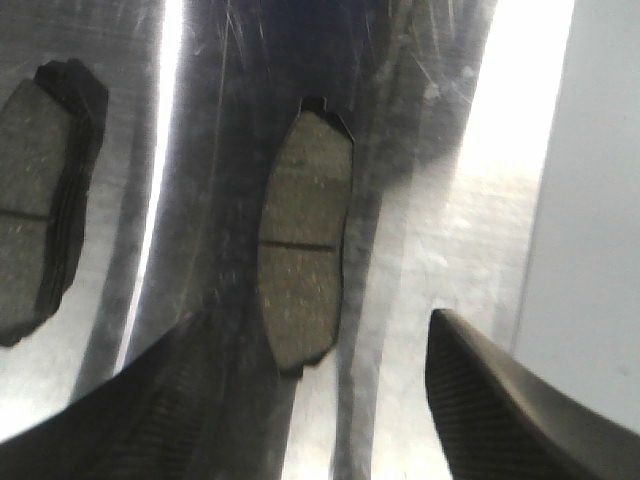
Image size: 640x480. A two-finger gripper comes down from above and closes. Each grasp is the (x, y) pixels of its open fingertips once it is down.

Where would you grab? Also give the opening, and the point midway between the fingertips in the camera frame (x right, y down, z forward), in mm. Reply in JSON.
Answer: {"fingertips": [[239, 257], [364, 259]], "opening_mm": 54, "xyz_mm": [-8, 14, 214]}

